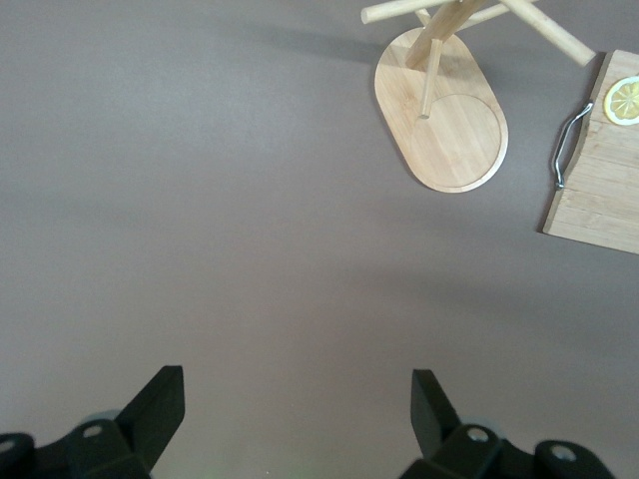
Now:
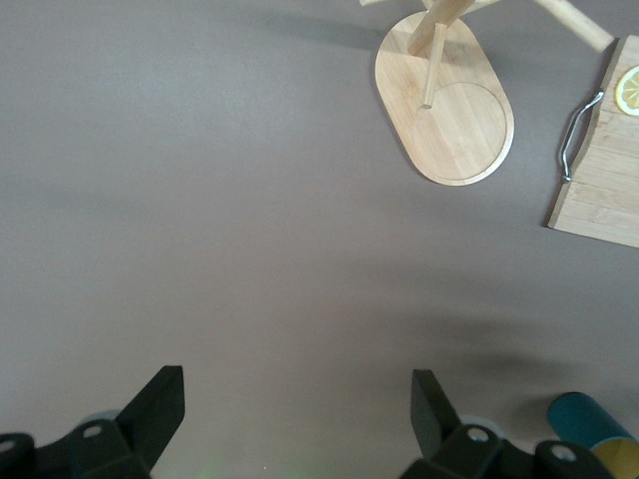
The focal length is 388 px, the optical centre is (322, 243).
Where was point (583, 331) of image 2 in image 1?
[579, 334]
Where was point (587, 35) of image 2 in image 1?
[571, 51]
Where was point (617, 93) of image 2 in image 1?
[606, 104]
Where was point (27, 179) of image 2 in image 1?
[38, 187]
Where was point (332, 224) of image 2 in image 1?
[334, 230]
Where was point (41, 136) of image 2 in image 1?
[52, 146]
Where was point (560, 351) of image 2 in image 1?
[557, 354]
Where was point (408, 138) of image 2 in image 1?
[407, 147]
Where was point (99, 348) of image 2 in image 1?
[105, 353]
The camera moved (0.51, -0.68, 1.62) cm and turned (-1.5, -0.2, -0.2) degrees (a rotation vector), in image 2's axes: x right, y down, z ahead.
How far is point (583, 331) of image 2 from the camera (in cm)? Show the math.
In image 1: (579, 334)
Lens distortion: small
Without the rotation = (579, 334) rotated by (1.5, 0.2, 0.2) degrees = (579, 324)
Parallax in y = 324 - 331 = -7 px, too small to triangulate
Depth by eye ≈ 56.4 cm
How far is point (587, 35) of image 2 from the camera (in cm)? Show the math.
In image 1: (571, 51)
Lens distortion: small
Without the rotation = (571, 51) rotated by (1.5, 0.2, 0.2) degrees = (577, 39)
Parallax in x = 577 - 587 = -10 px
Pixels from centre = 577 - 322 = 255 px
Depth = (focal length · move right - pixels from centre · move ahead) / parallax = (388 · 0.51 - 255 · 1.62) / (-10) = (197.88 - 413.1) / (-10) = -215.22 / (-10) = 21.5 cm
